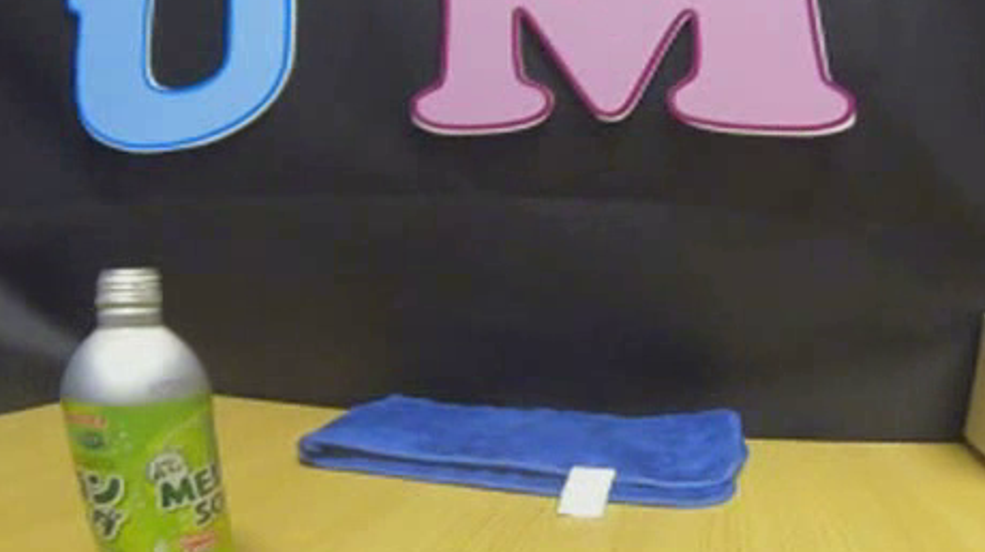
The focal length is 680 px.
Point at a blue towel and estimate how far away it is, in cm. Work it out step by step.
Location: (472, 446)
Endpoints: (303, 440), (743, 460)
Size in pixels = √((743 − 303)² + (460 − 440)²) = 440 px
True size ≈ 36.7 cm
Distance = focal length × true size ÷ size in pixels = 680 × 36.7 ÷ 440 = 56.7 cm
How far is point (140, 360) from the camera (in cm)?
22.6
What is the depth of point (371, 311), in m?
0.66
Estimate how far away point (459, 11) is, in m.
0.54
